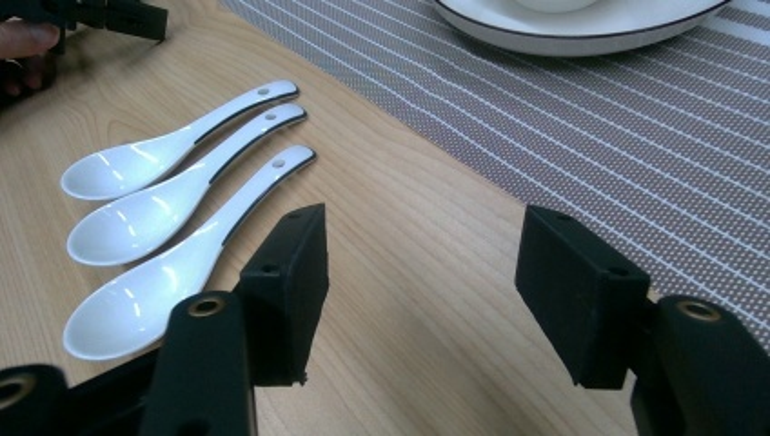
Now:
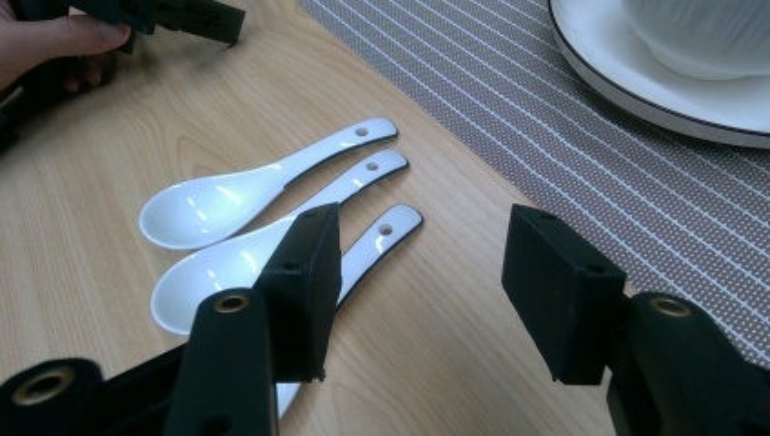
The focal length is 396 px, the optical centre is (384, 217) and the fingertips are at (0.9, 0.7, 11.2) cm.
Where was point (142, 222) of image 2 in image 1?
[64, 181]
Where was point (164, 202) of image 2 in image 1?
[86, 166]
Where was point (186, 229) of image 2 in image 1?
[104, 186]
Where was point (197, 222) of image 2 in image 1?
[114, 181]
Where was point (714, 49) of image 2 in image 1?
out of view
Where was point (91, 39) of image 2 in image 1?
[24, 42]
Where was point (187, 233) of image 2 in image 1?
[106, 189]
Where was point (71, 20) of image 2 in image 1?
[4, 26]
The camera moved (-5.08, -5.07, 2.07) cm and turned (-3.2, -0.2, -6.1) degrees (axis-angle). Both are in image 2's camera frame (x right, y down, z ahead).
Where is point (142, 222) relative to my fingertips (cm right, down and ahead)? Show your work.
In image 1: (64, 181)
Lens distortion: small
Without the rotation = (64, 181) rotated by (3.2, 0.2, 6.1) degrees = (70, 125)
Shift in y = 125 − 222 = -97 px
Pixels from centre = 125 − 217 = -92 px
Depth = (focal length × move down − pixels from centre × move ahead) ÷ shift = (396 × (-5.07) − (-92) × 2.07) ÷ (-97) = (-2007.72 − (-190.44)) ÷ (-97) = -1817.28 ÷ (-97) = 18.7 cm
Right of the camera = (x − centre x) × depth ÷ focal length = (142 − 384) × 18.7 ÷ 396 = -11.4 cm
Down from the camera = (y − centre y) × depth ÷ focal length = (222 − 217) × 18.7 ÷ 396 = 0.2 cm
Offset = (right, down, depth) − fingertips = (-11.4, 0.2, 18.7) − (0.9, 0.7, 11.2) = (-12.3, -0.5, 7.5) cm
If I closed now, would that point be between the fingertips? no
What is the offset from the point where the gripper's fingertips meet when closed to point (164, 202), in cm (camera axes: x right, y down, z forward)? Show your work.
In image 1: (86, 166)
Lens distortion: small
Without the rotation = (86, 166) rotated by (3.2, 0.2, 6.1) degrees = (93, 112)
Shift in y = 112 − 202 = -90 px
Pixels from centre = 112 − 217 = -105 px
Depth = (focal length × move down − pixels from centre × move ahead) ÷ shift = (396 × (-5.07) − (-105) × 2.07) ÷ (-90) = (-2007.72 − (-217.35)) ÷ (-90) = -1790.37 ÷ (-90) = 19.9 cm
Right of the camera = (x − centre x) × depth ÷ focal length = (164 − 384) × 19.9 ÷ 396 = -11.1 cm
Down from the camera = (y − centre y) × depth ÷ focal length = (202 − 217) × 19.9 ÷ 396 = -0.8 cm
Offset = (right, down, depth) − fingertips = (-11.1, -0.8, 19.9) − (0.9, 0.7, 11.2) = (-12.0, -1.5, 8.7) cm
If I closed now, would that point be between the fingertips? no
